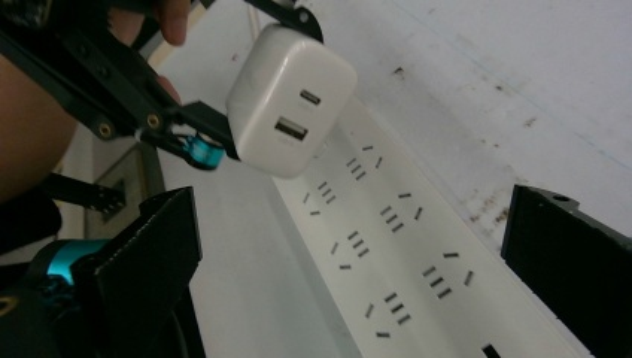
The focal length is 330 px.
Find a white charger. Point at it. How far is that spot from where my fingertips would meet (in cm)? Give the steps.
Where the fingertips would meet: at (341, 197), depth ≈ 11.2 cm
White charger: at (292, 90), depth ≈ 10.6 cm
Forward = object depth - fingertip depth = 10.6 - 11.2 = -0.6 cm
Right of the fingertips ≈ -1.6 cm
Down from the fingertips ≈ -3.5 cm
Distance = √(forward² + right² + down²) = √((-0.6)² + (-1.6)² + (-3.5)²) = 3.9 cm
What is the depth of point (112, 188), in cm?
187.4
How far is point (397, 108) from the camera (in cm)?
24.7
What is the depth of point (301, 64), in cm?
10.2
